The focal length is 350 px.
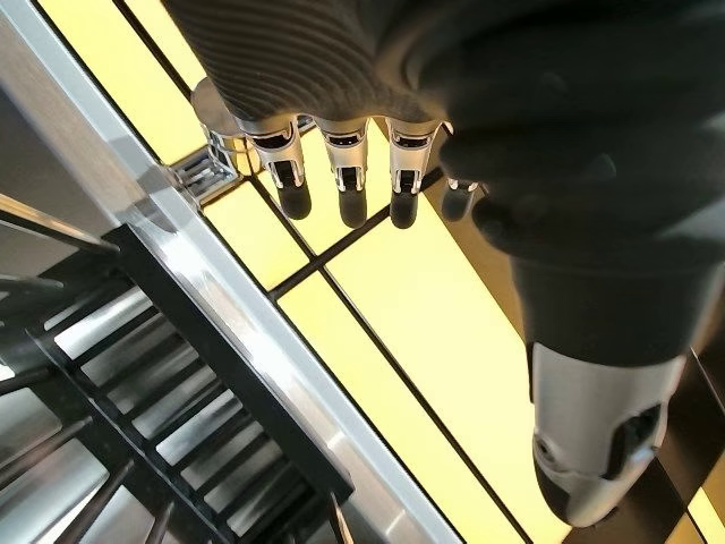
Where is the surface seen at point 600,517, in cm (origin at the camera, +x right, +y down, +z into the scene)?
(5.0, 4.9, 7.8)

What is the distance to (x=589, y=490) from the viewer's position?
74 millimetres

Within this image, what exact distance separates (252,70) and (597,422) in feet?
0.323

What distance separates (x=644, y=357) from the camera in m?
0.053

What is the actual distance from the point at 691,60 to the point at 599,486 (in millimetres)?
74

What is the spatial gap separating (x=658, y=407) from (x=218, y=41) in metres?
0.104

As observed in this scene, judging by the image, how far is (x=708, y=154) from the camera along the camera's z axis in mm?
42

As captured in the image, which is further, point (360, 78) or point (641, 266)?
point (360, 78)

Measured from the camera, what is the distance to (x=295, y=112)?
102 millimetres

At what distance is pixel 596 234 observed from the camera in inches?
1.86

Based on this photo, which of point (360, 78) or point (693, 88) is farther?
point (360, 78)

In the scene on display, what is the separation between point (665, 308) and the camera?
4.9cm

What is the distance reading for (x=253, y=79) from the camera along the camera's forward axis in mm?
82

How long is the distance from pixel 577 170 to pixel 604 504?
7.2 centimetres

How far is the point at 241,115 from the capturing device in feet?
0.331

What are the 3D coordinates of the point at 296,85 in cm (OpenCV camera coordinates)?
(-1.7, -4.8, 8.3)

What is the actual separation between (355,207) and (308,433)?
4.66 inches

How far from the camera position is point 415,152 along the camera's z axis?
0.491 ft

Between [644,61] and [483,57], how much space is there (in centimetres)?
1.8

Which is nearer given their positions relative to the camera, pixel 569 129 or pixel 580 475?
pixel 569 129

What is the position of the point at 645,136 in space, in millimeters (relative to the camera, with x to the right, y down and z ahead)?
(32, -18, 42)
